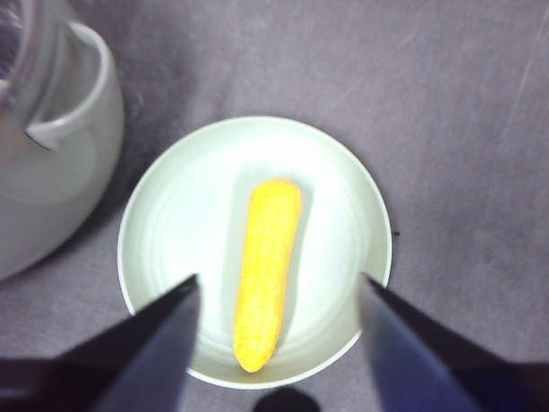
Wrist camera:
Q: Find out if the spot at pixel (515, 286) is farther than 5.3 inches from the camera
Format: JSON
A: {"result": true}
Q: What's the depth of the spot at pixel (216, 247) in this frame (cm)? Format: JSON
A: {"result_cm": 32.0}
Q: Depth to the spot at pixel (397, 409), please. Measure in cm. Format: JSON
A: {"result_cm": 10.0}
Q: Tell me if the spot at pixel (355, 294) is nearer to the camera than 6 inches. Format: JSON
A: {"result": false}
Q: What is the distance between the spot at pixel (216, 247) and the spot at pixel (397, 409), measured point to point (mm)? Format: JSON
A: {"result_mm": 233}
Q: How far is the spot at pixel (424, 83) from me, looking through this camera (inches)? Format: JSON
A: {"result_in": 14.1}
